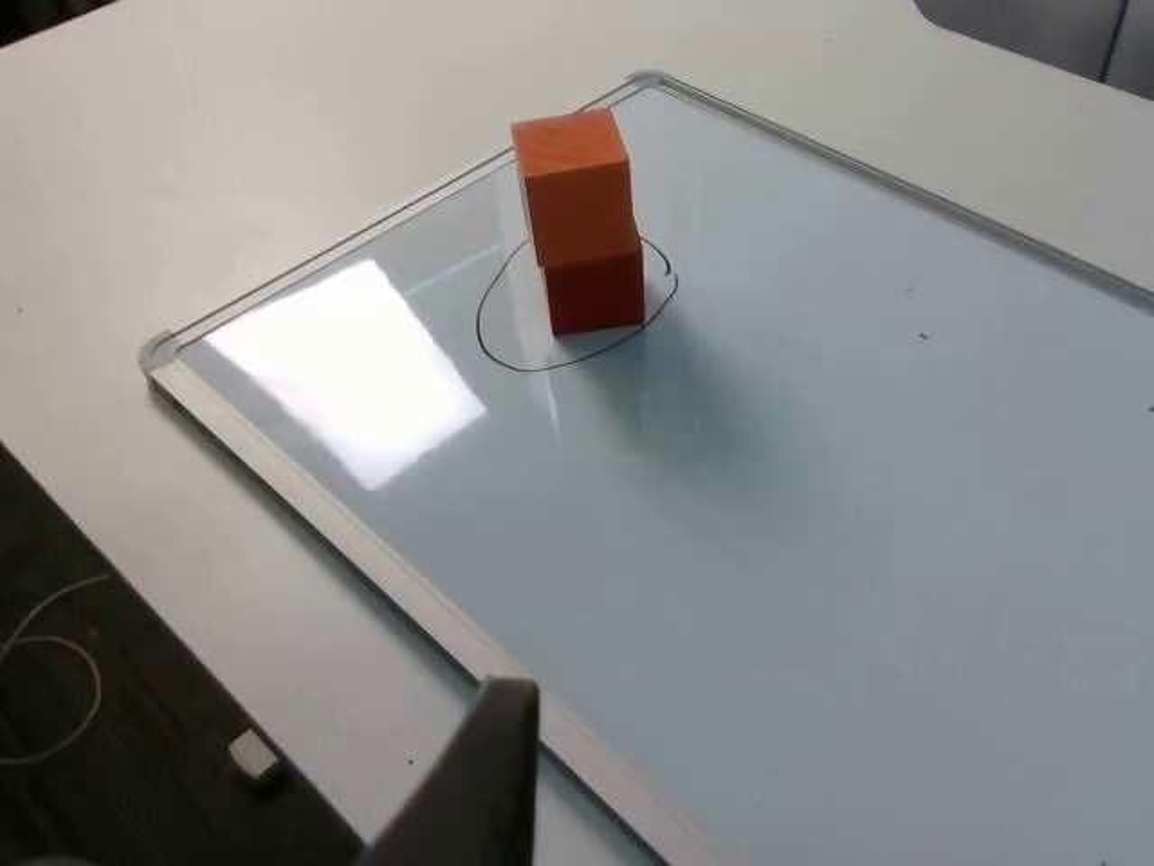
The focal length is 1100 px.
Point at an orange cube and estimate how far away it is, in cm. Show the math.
Location: (574, 181)
Edge pixels: (564, 116), (590, 258)
Size in the image = √((590 − 564)² + (258 − 116)²) = 144 px
Physical size ≈ 6.8 cm
Depth = focal length × physical size / size in the image = 1100 × 6.8 / 144 = 51.9 cm
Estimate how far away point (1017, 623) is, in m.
0.441
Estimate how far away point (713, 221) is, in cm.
64.4
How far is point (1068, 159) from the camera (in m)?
0.675
